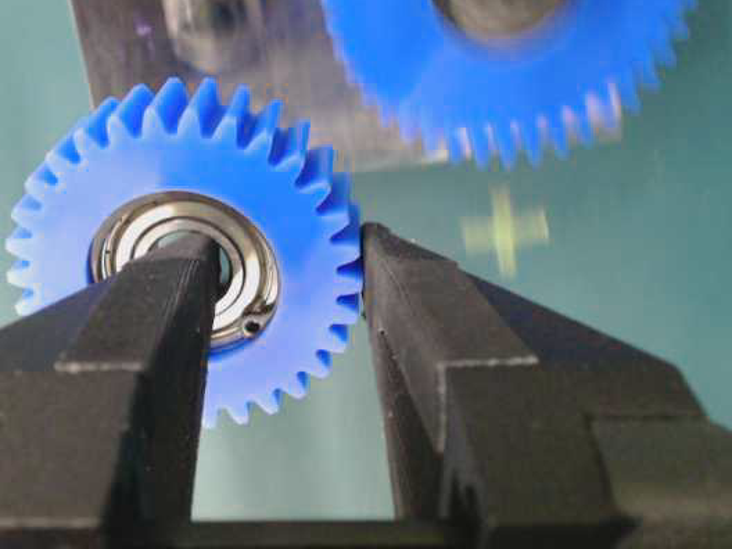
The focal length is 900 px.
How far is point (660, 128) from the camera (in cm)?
27.1
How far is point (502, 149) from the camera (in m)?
0.213
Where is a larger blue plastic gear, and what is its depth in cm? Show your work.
Position in the image: (449, 90)
Opposite edges: (329, 24), (685, 24)
Size in pixels = 685 - 329 = 356 px
Real size ~ 8.0 cm
Distance from the camera = focal length * real size / size in pixels = 900 * 8.0 / 356 = 20.2 cm
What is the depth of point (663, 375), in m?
0.092
